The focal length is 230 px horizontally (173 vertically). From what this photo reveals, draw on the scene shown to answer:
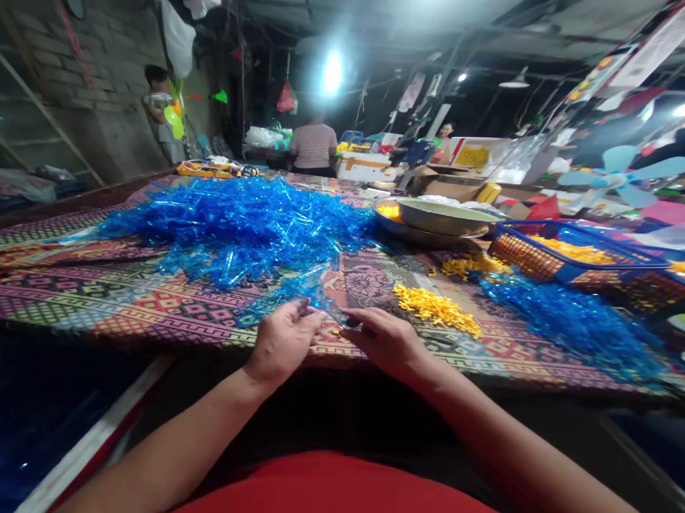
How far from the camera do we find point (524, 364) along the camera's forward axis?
42.6 centimetres

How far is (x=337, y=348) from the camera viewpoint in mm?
346

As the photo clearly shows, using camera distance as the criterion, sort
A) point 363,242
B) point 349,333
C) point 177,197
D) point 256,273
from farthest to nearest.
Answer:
1. point 363,242
2. point 177,197
3. point 256,273
4. point 349,333

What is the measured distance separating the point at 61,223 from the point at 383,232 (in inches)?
34.88

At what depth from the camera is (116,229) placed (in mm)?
439

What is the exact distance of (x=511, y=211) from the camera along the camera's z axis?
1.052 m

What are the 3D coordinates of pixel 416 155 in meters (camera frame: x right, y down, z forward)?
(0.324, -0.616, 1.125)

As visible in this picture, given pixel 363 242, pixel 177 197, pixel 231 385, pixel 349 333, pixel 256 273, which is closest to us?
pixel 231 385

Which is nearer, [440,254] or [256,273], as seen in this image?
[256,273]

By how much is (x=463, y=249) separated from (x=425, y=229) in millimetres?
233

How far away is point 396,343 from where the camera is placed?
0.262 metres

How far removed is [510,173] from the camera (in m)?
1.408

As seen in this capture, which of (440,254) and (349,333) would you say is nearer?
(349,333)

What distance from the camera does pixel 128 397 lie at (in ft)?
0.954

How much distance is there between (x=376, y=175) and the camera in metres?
2.476

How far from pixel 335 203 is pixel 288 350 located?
0.634 metres

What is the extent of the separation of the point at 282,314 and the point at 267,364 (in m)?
0.067

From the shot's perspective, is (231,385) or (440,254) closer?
(231,385)

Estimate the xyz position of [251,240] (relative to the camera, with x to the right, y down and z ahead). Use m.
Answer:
(-0.227, -0.053, 0.531)

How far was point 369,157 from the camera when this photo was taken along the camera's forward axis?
2.429 meters

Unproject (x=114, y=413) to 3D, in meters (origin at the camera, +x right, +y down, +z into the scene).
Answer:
(-0.332, 0.309, 0.271)

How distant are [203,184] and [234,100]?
659.5 cm

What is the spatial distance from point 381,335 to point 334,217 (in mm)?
508
